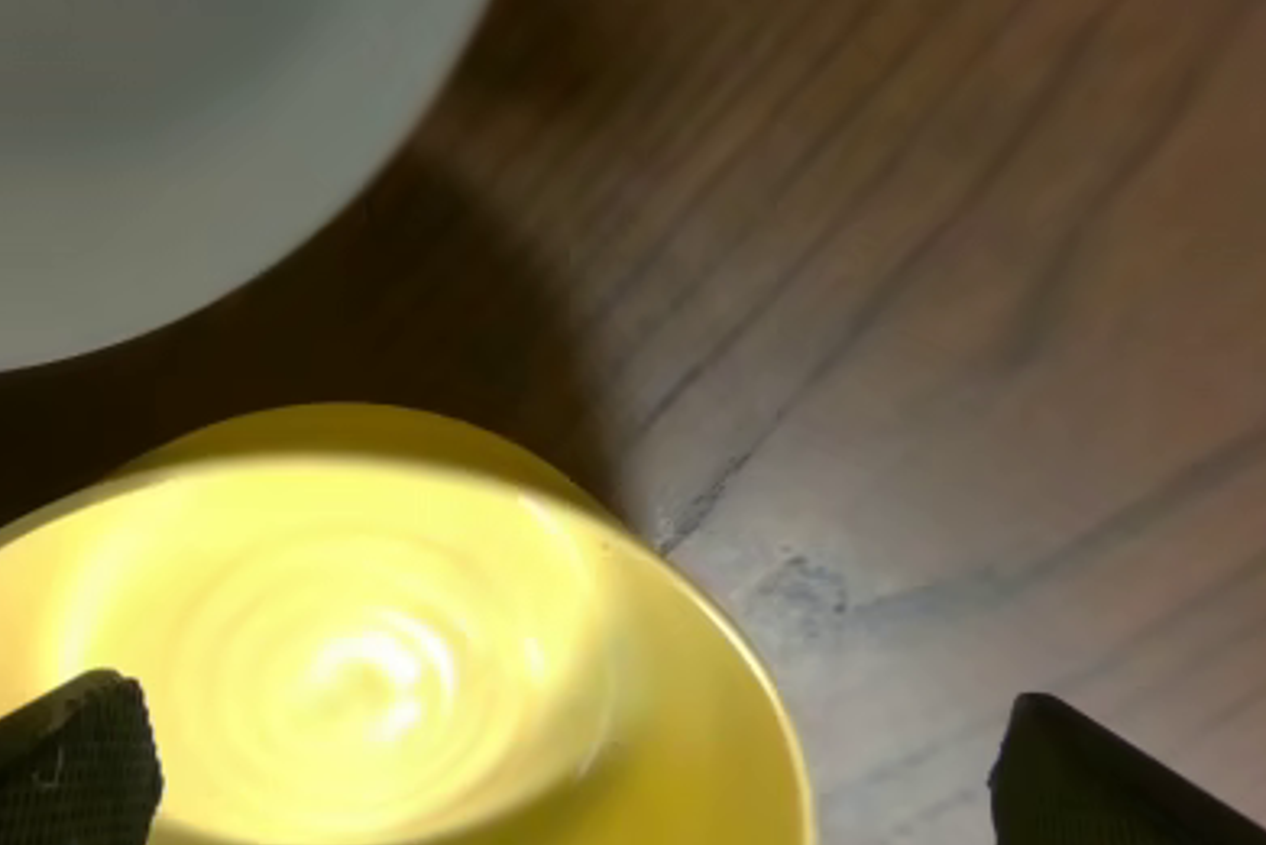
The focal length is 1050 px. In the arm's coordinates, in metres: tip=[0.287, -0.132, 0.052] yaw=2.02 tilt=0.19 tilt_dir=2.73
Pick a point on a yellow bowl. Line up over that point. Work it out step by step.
Yellow bowl: pixel (581, 830)
Going straight down, the gripper lands at: (498, 491)
Gap right in the image ≈ 0.012 m
Gap up in the image ≈ -0.059 m
Image right, in the arm's axes = (cos(yaw), sin(yaw)) = (cos(2.02), sin(2.02)) = (-0.434, 0.901)
Image up, in the arm's axes = (-sin(yaw), cos(yaw)) = (-0.901, -0.434)
Move = gap right × image right + gap up × image up = 0.012 × (-0.434, 0.901) + (-0.059) × (-0.901, -0.434) = (0.048, 0.036) m
Target = tip + move = (0.287, -0.132) + (0.048, 0.036) = (0.335, -0.096) m
Length of the move = √(0.048² + 0.036²) = 0.060 m
Lined up before moving (within 0.02 m)? 0.060 ≥ 0.02, so no
